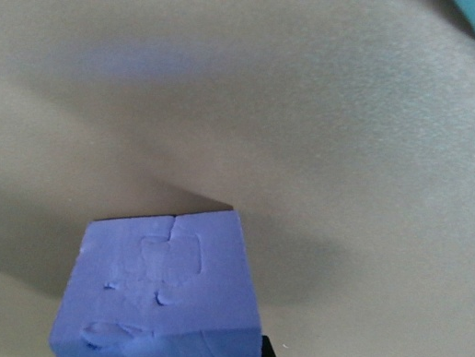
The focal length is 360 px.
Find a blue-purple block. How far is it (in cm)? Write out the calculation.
Pixel: (156, 341)
Opposite edges: (54, 325), (258, 318)
Apparent size = √((258 - 54)² + (325 - 318)²) = 204 px
Physical size ≈ 6.2 cm
Depth = focal length × physical size / apparent size = 360 × 6.2 / 204 = 10.9 cm
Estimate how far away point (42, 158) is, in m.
0.135
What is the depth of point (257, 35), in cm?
11.1
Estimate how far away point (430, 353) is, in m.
0.212
